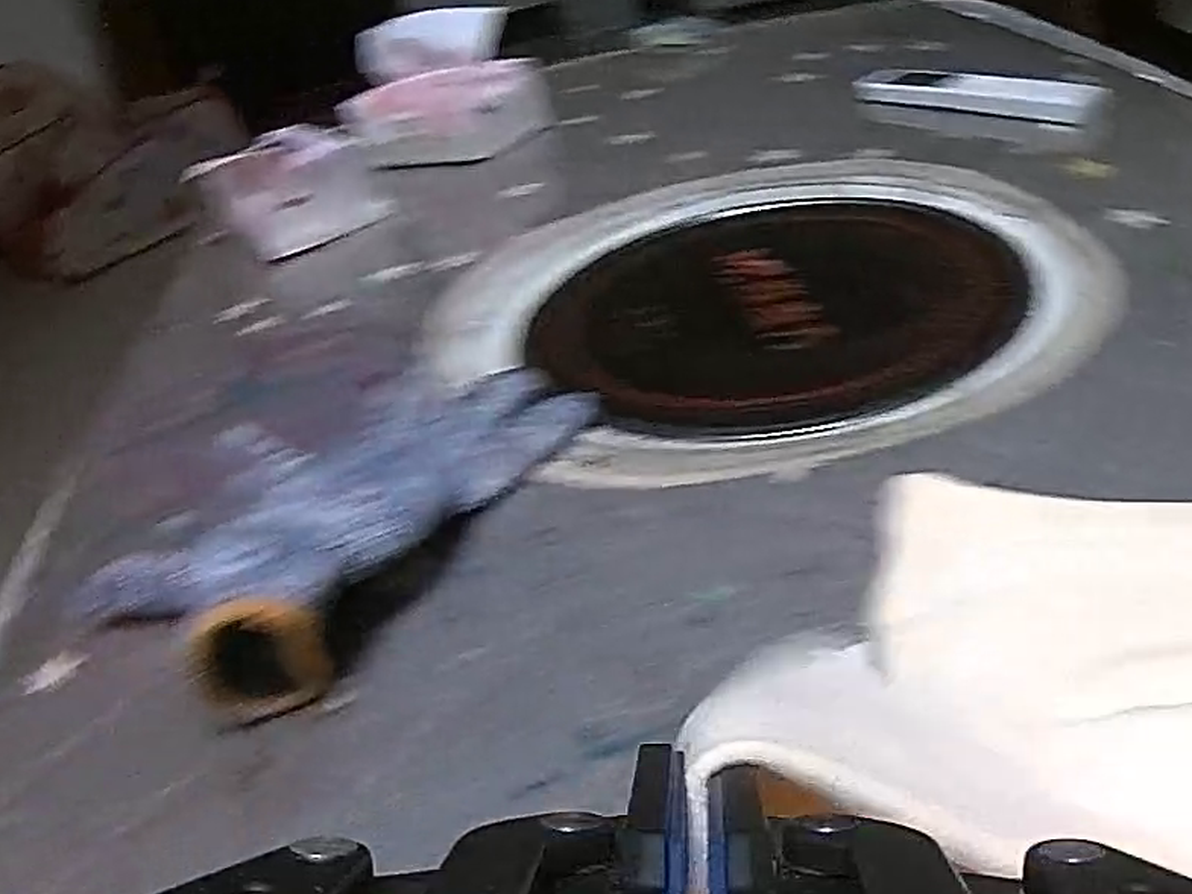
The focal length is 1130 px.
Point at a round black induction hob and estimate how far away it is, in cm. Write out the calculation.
Location: (817, 311)
Opposite edges: (525, 357), (1030, 280)
Apparent span = sqrt((1030 - 525)^2 + (357 - 280)^2) = 511 px
True span ≈ 22.5 cm
Depth = focal length * true span / apparent span = 1130 * 22.5 / 511 = 49.8 cm
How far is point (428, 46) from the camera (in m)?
0.764
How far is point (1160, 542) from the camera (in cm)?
30.1
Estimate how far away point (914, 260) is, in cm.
51.5
